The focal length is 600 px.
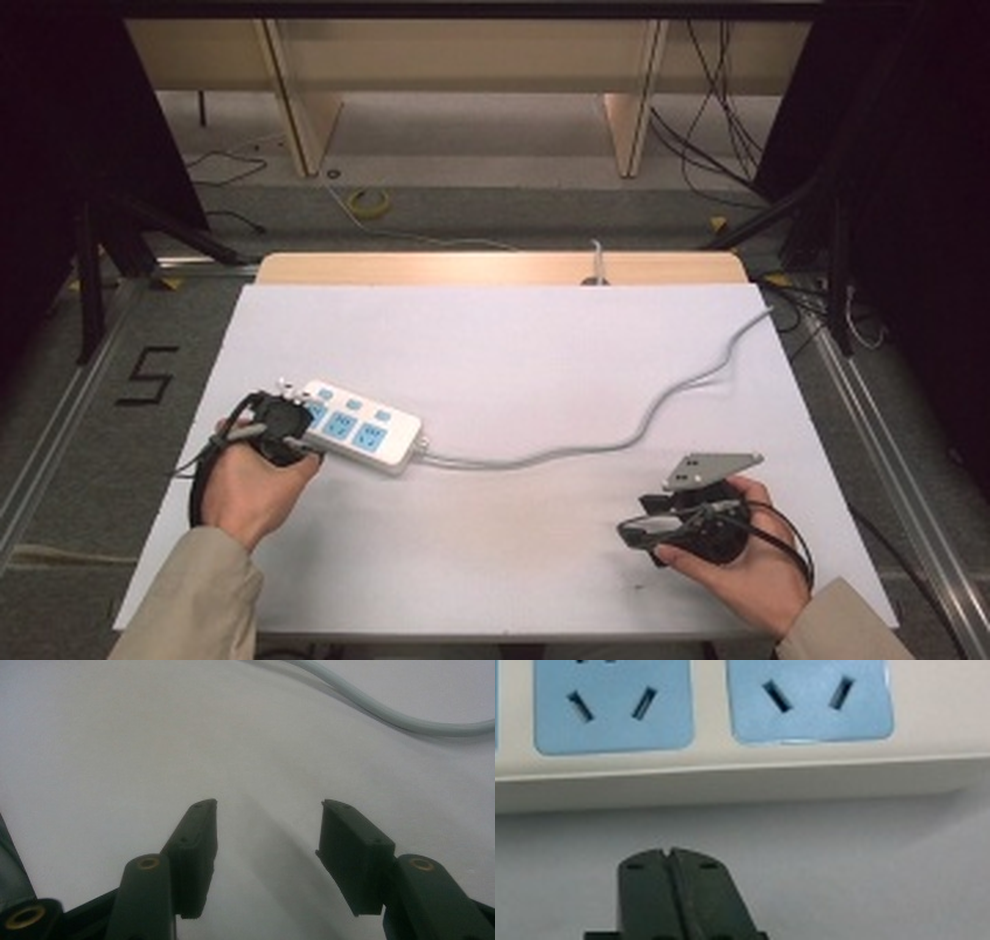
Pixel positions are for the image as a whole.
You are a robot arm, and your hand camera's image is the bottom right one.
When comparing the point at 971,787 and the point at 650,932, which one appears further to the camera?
the point at 971,787

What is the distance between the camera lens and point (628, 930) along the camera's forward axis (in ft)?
0.26

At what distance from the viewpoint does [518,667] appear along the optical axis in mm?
128

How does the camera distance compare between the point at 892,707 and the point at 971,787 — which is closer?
the point at 892,707

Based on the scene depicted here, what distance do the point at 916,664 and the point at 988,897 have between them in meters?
0.06

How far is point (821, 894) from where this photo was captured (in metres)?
0.15

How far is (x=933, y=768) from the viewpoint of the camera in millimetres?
141

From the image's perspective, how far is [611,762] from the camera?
0.13 metres

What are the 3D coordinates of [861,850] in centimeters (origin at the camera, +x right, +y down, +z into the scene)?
(2.9, 1.3, 16.0)

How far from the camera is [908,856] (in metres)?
0.16

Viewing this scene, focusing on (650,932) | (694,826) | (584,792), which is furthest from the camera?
(694,826)

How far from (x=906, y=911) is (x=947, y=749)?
43 mm

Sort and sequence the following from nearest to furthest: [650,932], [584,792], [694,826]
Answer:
[650,932] → [584,792] → [694,826]

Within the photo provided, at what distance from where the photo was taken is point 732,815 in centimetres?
15.7

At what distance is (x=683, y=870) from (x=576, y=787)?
43 mm

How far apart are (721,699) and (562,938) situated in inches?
2.72

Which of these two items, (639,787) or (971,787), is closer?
(639,787)

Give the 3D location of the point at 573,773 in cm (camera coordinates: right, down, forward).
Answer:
(-3.6, -0.6, 12.4)

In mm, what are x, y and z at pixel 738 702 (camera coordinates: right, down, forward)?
(-2, -21, 133)

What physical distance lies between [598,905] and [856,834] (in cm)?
6.8

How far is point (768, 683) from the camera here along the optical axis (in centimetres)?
13.6

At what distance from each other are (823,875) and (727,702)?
52 millimetres

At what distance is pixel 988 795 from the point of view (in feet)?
0.56
